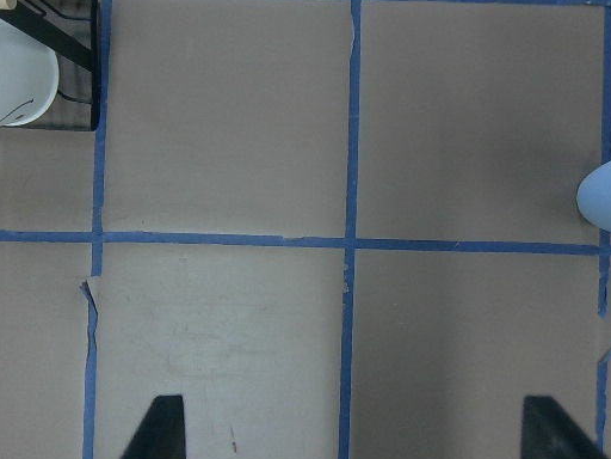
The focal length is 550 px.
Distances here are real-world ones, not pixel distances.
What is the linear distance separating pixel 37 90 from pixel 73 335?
0.763 ft

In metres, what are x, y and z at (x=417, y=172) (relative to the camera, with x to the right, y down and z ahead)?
(0.107, -0.054, 0.527)

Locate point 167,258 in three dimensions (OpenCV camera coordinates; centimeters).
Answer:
(-13.2, 2.8, 53.1)

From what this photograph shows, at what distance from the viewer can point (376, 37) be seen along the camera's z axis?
527mm

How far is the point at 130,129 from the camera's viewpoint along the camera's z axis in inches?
20.86

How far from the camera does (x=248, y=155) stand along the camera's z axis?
1.735ft

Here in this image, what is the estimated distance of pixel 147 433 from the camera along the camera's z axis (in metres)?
0.127

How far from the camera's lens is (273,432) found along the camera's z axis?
530 mm

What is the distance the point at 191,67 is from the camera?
52.9 centimetres

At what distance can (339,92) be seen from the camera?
52.8cm

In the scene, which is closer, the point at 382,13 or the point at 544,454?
the point at 544,454

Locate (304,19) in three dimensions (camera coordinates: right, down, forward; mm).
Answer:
(-1, -202, 528)

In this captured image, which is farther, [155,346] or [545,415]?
[155,346]

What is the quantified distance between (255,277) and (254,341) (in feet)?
0.197

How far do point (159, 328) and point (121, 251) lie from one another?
0.082m

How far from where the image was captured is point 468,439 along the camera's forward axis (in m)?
0.528

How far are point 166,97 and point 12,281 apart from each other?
0.753 ft

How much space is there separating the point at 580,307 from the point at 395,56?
296mm

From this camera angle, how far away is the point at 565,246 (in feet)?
1.724

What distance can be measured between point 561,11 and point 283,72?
0.274m
